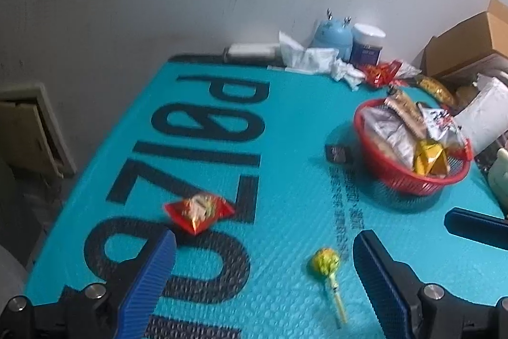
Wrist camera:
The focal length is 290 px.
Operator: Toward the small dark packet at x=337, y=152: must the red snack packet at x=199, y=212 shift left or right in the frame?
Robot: right
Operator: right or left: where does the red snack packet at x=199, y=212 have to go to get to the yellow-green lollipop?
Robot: right
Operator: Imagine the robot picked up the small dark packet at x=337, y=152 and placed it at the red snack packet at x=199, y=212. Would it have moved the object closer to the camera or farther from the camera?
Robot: closer
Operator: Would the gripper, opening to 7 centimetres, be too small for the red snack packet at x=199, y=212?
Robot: no
